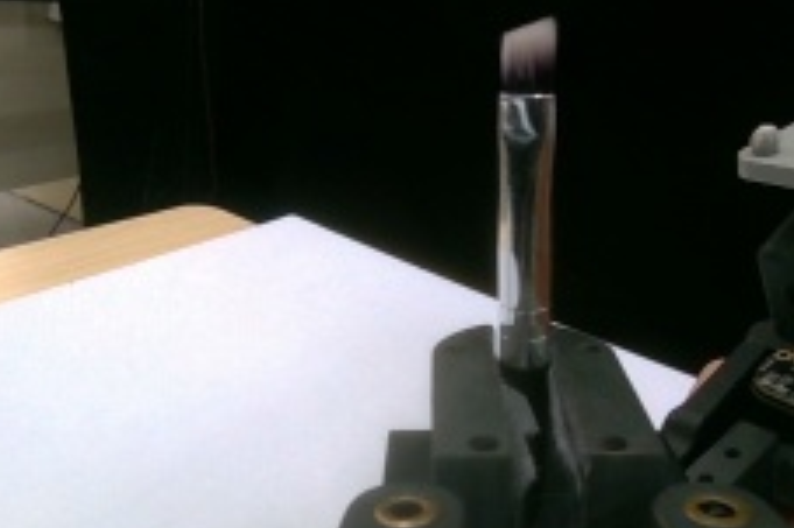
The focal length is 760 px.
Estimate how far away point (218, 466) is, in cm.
33.7
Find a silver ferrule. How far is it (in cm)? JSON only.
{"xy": [529, 110], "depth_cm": 8.7}
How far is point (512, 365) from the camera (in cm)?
9.6
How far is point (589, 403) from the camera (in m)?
0.086
